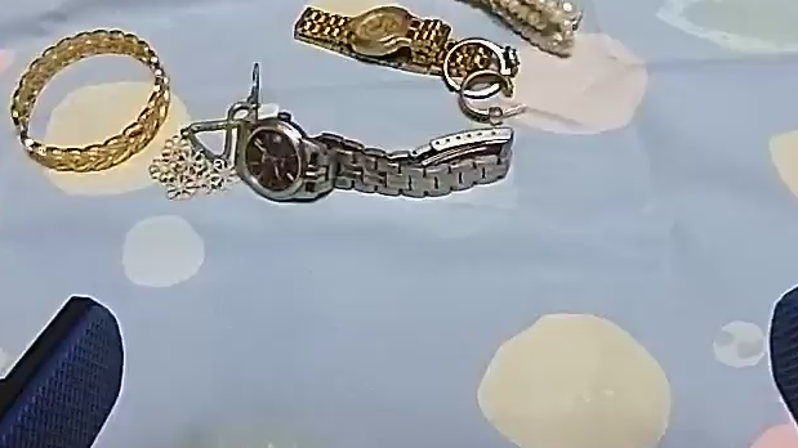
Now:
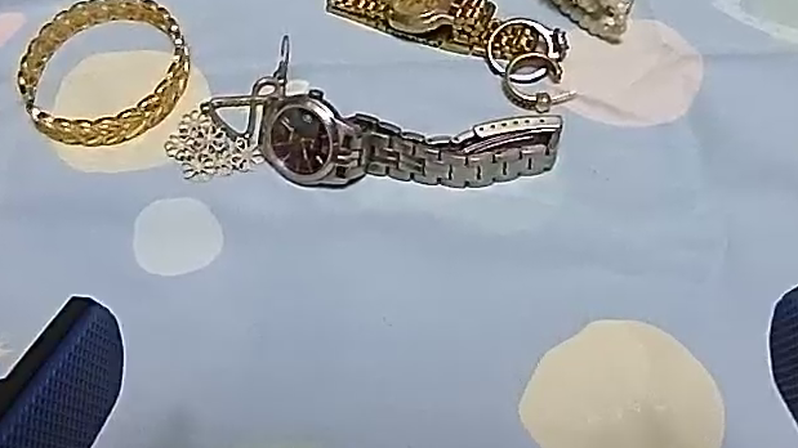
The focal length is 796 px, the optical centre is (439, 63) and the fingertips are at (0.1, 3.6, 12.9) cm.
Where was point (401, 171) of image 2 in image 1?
[366, 184]
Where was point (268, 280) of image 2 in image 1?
[246, 287]
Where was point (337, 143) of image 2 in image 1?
[305, 161]
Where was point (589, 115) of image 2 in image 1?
[540, 125]
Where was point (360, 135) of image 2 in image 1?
[326, 153]
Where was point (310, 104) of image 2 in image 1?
[279, 126]
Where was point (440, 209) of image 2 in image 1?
[401, 218]
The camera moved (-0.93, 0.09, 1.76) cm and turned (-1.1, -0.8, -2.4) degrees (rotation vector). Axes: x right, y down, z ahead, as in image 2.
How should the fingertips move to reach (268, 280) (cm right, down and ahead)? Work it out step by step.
Same point in image 1: (246, 287)
Lens distortion: too large to triangulate
Estimated depth ≈ 18.9 cm
Right of the camera ≈ -4.2 cm
Down from the camera ≈ 5.4 cm
Offset = (right, down, depth) − fingertips = (-4.2, 5.4, 18.9) − (0.1, 3.6, 12.9) = (-4.3, 1.8, 6.0) cm
Would closing now pinch that exact spot? no
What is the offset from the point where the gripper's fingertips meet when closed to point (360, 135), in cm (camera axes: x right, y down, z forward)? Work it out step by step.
Same point in image 1: (326, 153)
Lens distortion: small
With the camera's turn undone = (326, 153) rotated by (1.1, 0.8, 2.4) degrees = (334, 133)
Parallax in x = 334 − 360 = -26 px
Pixels from centre = 334 − 439 = -105 px
Depth = (focal length × move right − pixels from centre × move ahead) / parallax = (796 × (-0.93) − (-105) × 1.76) / (-26) = (-740.28 − (-184.8)) / (-26) = -555.48 / (-26) = 21.4 cm
Right of the camera = (x − centre x) × depth / focal length = (360 − 439) × 21.4 / 796 = -2.1 cm
Down from the camera = (y − centre y) × depth / focal length = (135 − 63) × 21.4 / 796 = 1.9 cm
Offset = (right, down, depth) − fingertips = (-2.1, 1.9, 21.4) − (0.1, 3.6, 12.9) = (-2.2, -1.7, 8.5) cm
Would closing now pinch that exact spot? no
